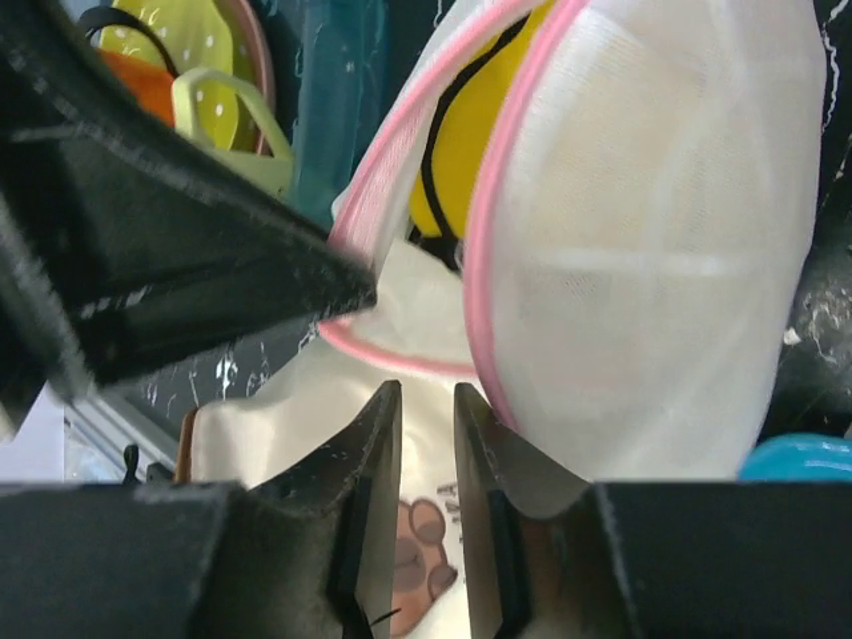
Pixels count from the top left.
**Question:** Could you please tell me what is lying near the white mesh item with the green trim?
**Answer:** Its trim is pink, not green.

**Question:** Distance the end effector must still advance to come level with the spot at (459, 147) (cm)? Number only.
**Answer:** 15.8

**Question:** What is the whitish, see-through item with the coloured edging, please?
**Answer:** A mesh bag or pouch

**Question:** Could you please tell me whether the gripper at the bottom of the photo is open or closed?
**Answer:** Slightly open

